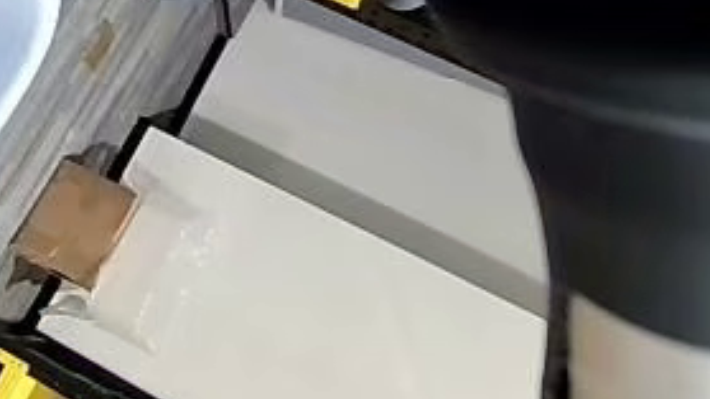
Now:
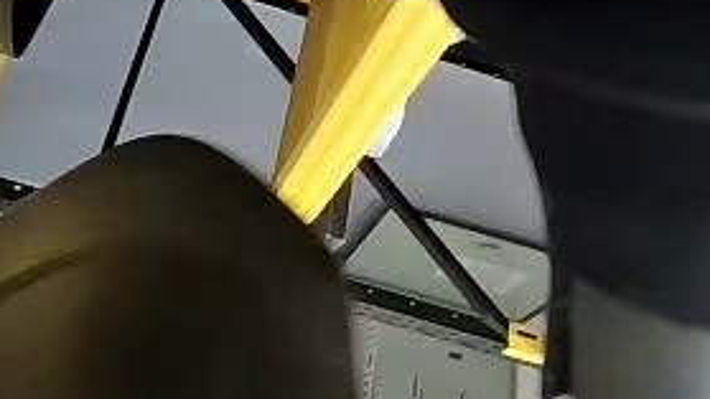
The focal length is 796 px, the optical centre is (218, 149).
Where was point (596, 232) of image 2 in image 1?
on the gripper
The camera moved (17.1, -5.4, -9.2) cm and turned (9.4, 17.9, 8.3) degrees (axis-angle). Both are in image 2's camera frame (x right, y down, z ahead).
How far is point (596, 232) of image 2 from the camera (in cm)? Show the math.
Same point in image 1: it moves with the camera, so can't triangulate
Depth ≈ 7.8 cm
